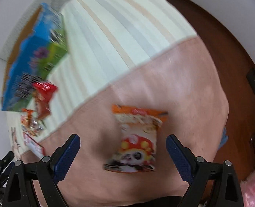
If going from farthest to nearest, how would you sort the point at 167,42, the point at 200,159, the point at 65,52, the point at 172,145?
1. the point at 65,52
2. the point at 167,42
3. the point at 172,145
4. the point at 200,159

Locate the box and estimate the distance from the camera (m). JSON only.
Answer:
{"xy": [33, 61], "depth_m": 0.163}

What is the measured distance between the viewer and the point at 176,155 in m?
0.085

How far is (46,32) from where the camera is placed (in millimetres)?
149

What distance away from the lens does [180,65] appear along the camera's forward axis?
0.455ft

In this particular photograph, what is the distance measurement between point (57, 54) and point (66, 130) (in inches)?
6.45

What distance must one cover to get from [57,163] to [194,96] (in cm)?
17.1

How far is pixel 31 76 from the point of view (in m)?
0.190

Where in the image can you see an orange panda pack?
(136, 139)

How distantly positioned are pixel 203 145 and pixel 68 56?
0.300 meters

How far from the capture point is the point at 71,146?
0.085 meters

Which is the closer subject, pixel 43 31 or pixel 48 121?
pixel 43 31

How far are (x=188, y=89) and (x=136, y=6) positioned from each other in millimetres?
169

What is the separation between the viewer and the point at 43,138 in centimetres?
23.3

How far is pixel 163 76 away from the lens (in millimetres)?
143

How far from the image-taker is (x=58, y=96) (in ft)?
0.711

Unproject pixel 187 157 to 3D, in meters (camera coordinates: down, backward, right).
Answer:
(0.042, -0.072, 0.047)

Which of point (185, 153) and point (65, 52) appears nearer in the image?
point (185, 153)

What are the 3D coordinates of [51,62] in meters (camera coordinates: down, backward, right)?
(-0.092, -0.201, -0.168)
